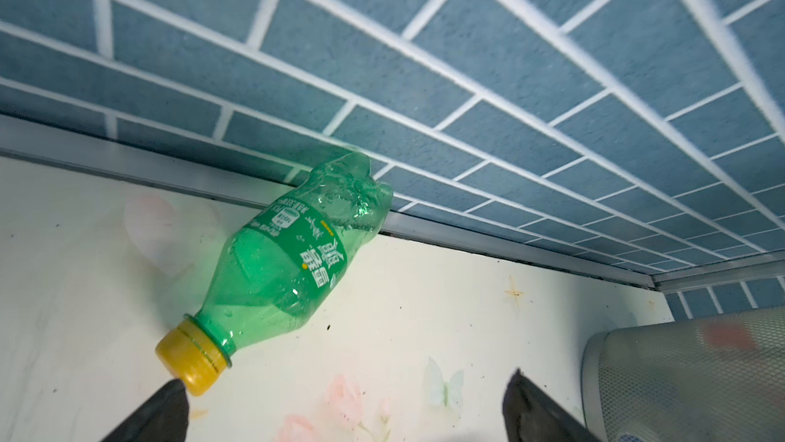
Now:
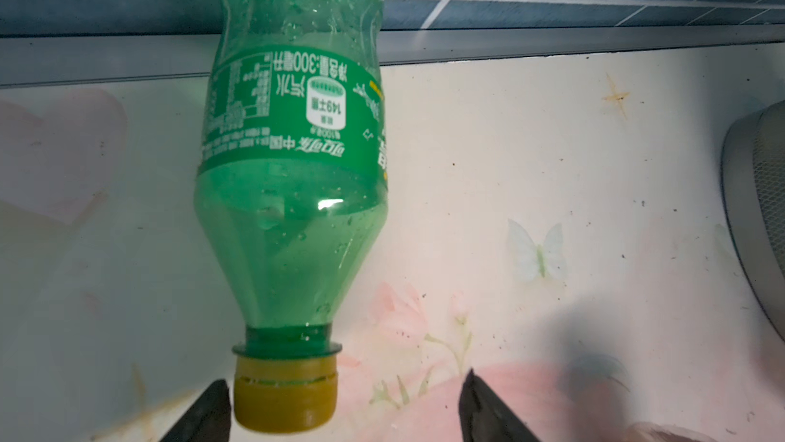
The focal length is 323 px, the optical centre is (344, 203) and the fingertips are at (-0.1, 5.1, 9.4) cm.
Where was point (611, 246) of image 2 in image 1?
[496, 399]
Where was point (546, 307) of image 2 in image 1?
[444, 430]
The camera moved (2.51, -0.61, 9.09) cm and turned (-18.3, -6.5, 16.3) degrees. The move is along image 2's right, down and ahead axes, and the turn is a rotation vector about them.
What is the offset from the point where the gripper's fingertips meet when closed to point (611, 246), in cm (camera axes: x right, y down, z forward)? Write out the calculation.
Match in image 1: (496, 399)
Lens distortion: small
With the camera's turn undone = (496, 399) rotated by (18.3, 6.5, -16.3) degrees = (557, 236)
Disparity in x = 557 - 611 = -54 px
Pixels from centre = 557 - 344 = 213 px
Depth = (focal length * move right - pixels from centre * move ahead) / disparity = (323 * 2.51 - 213 * 9.09) / (-54) = (810.73 - 1936.17) / (-54) = -1125.44 / (-54) = 20.8 cm
Right of the camera ~ 17.2 cm
Down from the camera ~ 2.6 cm
Offset = (right, down, depth) - fingertips = (17.2, 2.6, 20.8) - (-0.1, 5.1, 9.4) = (17.3, -2.5, 11.4) cm
Between the fingers? no
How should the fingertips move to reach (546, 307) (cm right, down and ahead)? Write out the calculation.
Match in image 1: (444, 430)
Lens distortion: small, but non-square pixels can throw off triangulation
Depth by eye ~ 17.7 cm
Right of the camera ~ 11.1 cm
Down from the camera ~ 5.3 cm
Offset = (right, down, depth) - fingertips = (11.1, 5.3, 17.7) - (-0.1, 5.1, 9.4) = (11.2, 0.2, 8.3) cm
Between the fingers? no
